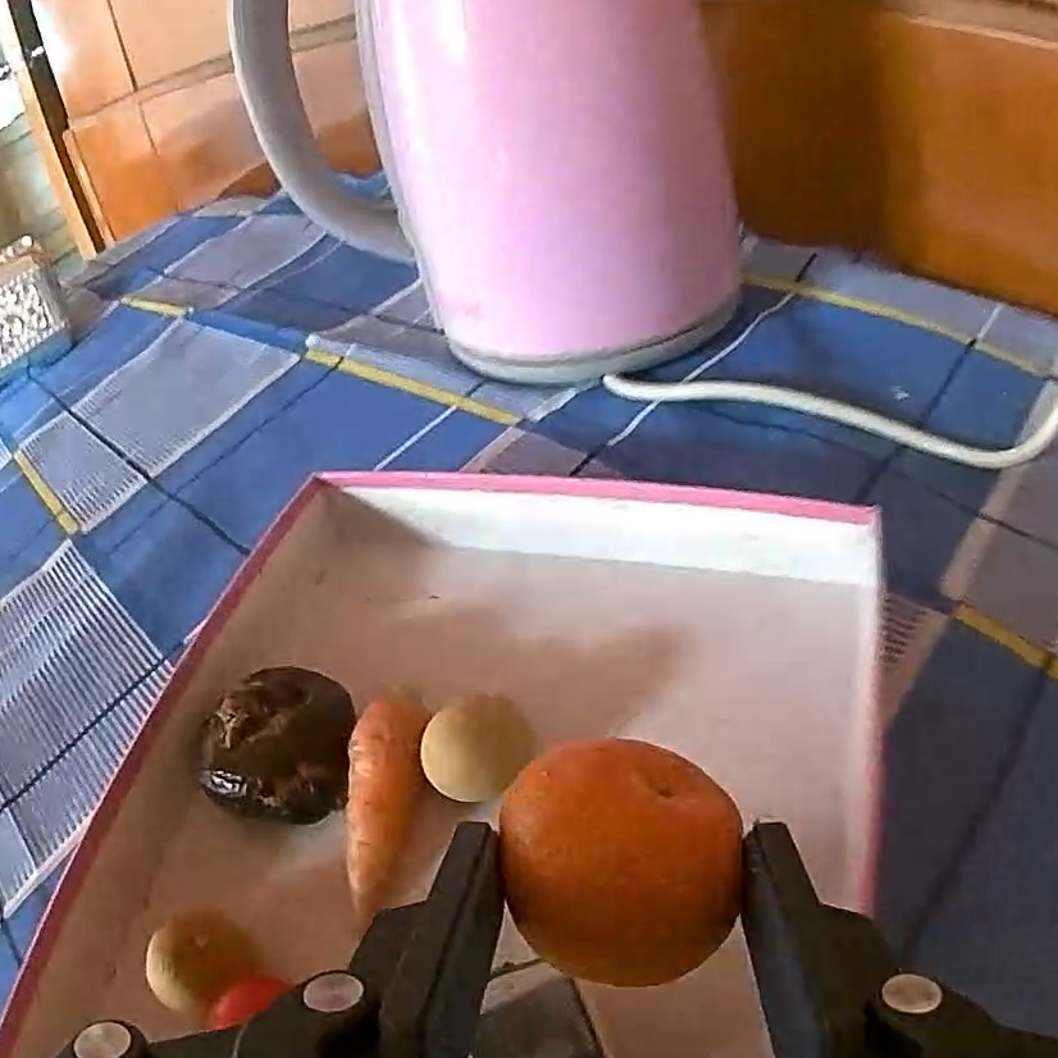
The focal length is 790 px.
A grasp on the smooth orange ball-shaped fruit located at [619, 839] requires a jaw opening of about 0.036 metres.
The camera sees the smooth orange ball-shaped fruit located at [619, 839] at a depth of 0.110 metres.
